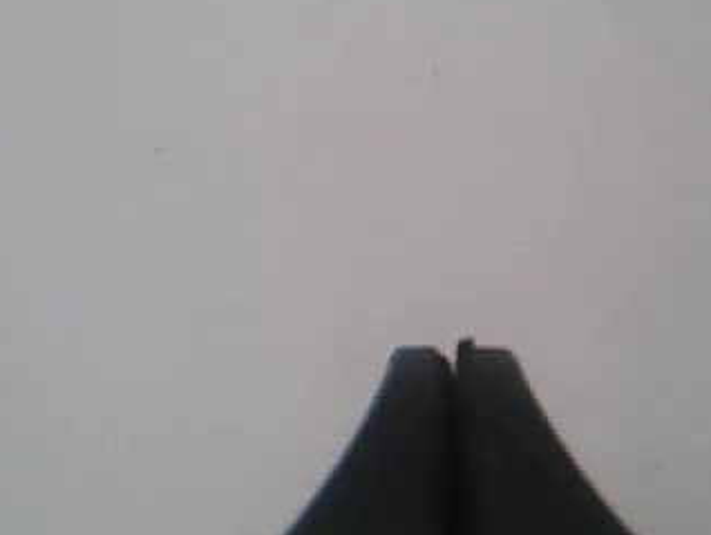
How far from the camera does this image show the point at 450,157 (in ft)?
1.065

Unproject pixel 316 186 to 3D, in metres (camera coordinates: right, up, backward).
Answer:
(-0.011, 0.023, -0.321)

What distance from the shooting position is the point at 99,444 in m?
0.271

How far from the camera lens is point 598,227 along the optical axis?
30.3 centimetres

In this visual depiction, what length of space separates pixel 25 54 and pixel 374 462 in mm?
309

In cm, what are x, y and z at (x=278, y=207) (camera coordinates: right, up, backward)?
(-2.2, 1.7, -31.7)

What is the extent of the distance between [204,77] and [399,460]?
0.279 meters

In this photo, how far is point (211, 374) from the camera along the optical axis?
0.923 ft

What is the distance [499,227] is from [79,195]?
0.121m

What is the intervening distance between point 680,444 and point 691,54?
0.477ft

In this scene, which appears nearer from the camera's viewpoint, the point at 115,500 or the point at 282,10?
the point at 115,500

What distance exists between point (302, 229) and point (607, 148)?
9.4cm

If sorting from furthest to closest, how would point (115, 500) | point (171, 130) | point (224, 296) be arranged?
point (171, 130), point (224, 296), point (115, 500)

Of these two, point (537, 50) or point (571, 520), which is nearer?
point (571, 520)

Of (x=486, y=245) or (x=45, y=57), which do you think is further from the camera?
(x=45, y=57)

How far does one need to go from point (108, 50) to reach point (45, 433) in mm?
145

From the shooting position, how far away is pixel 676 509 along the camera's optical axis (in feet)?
0.817

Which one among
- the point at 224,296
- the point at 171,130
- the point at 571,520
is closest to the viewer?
the point at 571,520

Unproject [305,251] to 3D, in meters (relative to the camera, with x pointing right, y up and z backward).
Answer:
(-0.014, 0.004, -0.305)

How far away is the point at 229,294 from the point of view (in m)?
0.297

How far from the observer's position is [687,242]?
29.8 centimetres

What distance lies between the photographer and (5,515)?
26.1 centimetres

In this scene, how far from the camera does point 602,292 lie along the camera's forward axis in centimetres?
28.8
